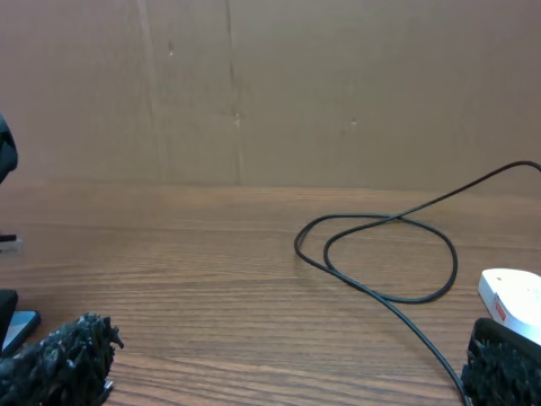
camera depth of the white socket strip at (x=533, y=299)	28.0 cm
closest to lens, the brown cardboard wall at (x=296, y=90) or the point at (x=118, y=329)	the point at (x=118, y=329)
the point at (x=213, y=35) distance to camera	56.3 cm
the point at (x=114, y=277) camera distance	42.7 cm
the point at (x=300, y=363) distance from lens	30.5 cm
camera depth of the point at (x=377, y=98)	55.4 cm
